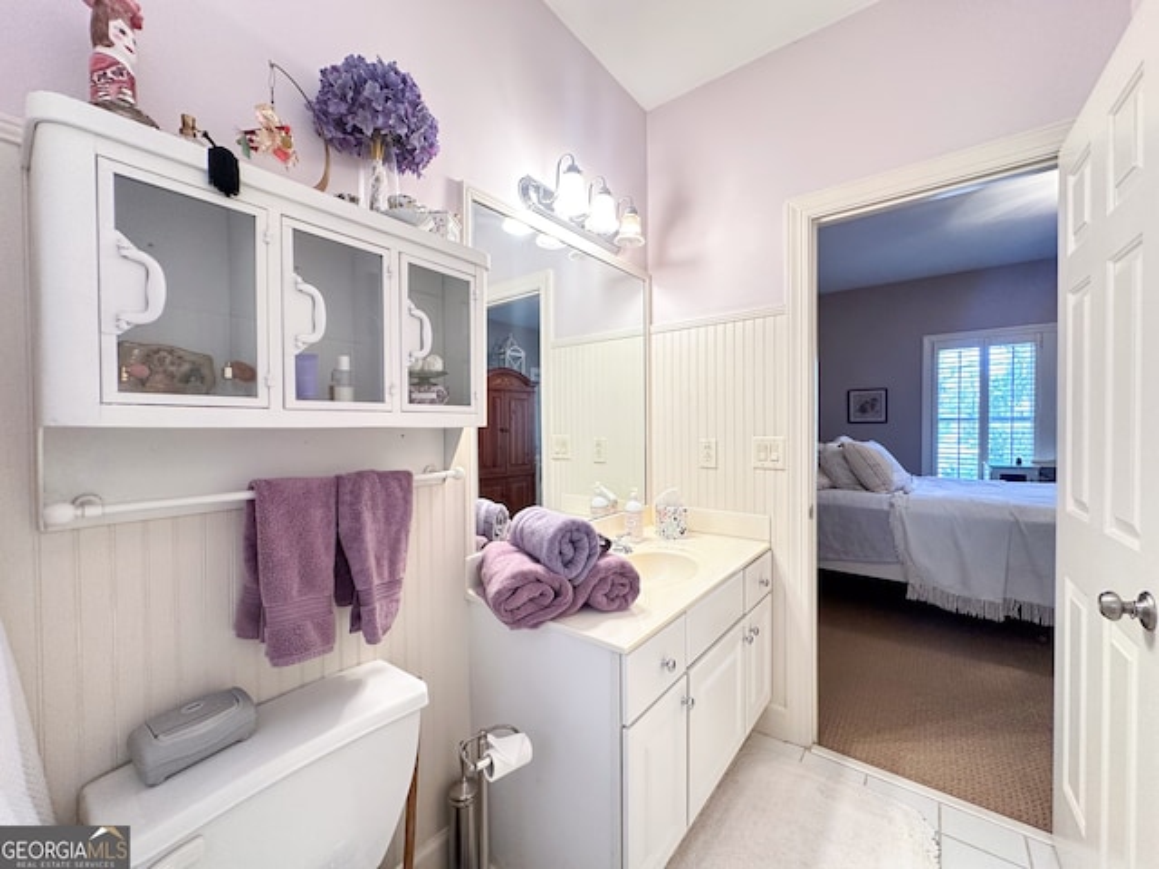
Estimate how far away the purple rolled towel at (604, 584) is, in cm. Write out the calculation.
Endpoints: (572, 588), (640, 588)
Actual size ~ 17.1 cm
Size in the image = 640 - 572 = 68 px
Focal length ~ 490 px
Depth = focal length * actual size / size in the image = 490 * 17.1 / 68 = 123.2 cm
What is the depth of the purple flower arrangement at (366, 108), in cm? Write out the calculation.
Endpoints: (310, 102), (439, 148)
Actual size ~ 28.5 cm
Size in the image = sqrt((439 - 310)**2 + (148 - 102)**2) = 137 px
Depth = focal length * actual size / size in the image = 490 * 28.5 / 137 = 101.9 cm
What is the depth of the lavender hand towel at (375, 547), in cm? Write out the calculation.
Endpoints: (374, 470), (374, 645)
Actual size ~ 36.1 cm
Size in the image = 645 - 470 = 175 px
Depth = focal length * actual size / size in the image = 490 * 36.1 / 175 = 101.1 cm
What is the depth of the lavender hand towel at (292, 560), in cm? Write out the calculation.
Endpoints: (287, 478), (285, 667)
Actual size ~ 35.0 cm
Size in the image = sqrt((287 - 285)**2 + (667 - 478)**2) = 189 px
Depth = focal length * actual size / size in the image = 490 * 35.0 / 189 = 90.7 cm
